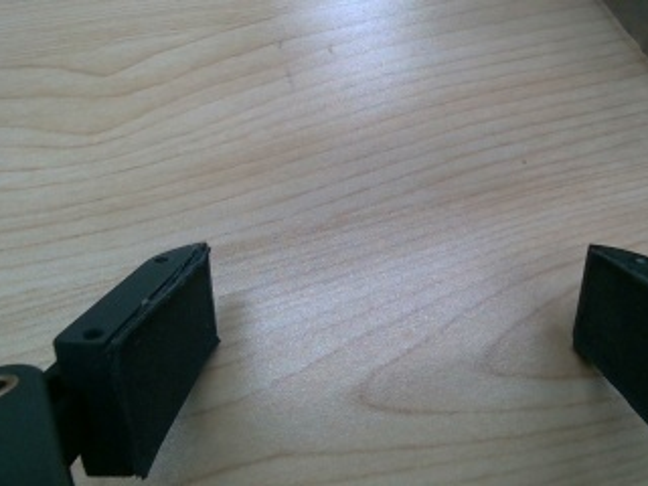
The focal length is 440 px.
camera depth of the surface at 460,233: 4.4 in
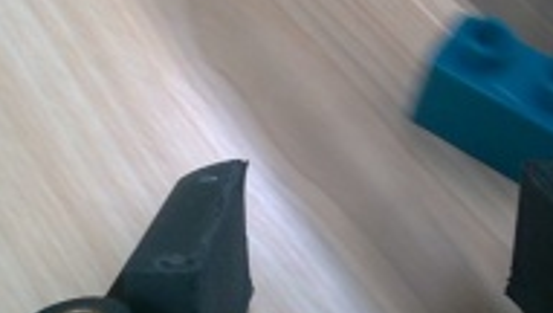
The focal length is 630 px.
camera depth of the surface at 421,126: 5.1 in
